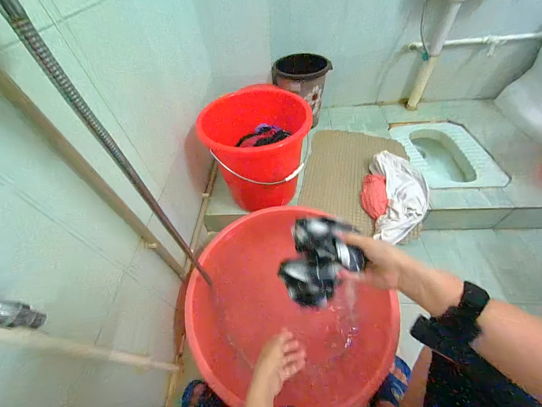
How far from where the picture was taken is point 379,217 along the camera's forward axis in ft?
2.741

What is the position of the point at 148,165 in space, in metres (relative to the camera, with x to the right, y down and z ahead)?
(-0.331, -0.103, 0.640)

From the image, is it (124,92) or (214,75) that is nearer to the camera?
(124,92)

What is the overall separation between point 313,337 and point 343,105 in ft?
4.015

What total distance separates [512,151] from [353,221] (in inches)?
38.52

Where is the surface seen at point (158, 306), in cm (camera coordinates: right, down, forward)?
(-30.3, 27.8, 63.5)

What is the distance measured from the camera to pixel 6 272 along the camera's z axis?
12.16 inches

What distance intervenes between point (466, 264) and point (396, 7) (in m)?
1.110

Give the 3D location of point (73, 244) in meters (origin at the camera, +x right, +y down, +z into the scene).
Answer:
(-0.338, 0.070, 0.405)

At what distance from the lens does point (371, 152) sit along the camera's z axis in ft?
3.541

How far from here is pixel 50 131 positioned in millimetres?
361

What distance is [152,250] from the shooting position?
0.613 metres

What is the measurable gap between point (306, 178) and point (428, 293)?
759 mm

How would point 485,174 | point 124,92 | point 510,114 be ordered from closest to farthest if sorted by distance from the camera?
point 124,92
point 485,174
point 510,114

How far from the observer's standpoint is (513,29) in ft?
3.274

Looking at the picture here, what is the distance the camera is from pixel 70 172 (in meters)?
0.403

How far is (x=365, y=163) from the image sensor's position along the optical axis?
1.046 metres

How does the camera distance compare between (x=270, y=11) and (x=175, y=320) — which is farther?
(x=270, y=11)

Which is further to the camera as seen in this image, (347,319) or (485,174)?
(485,174)

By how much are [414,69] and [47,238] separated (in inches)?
60.39

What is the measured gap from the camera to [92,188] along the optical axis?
17.58 inches

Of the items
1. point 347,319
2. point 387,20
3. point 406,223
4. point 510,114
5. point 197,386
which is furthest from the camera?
point 510,114

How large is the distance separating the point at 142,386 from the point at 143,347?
84mm
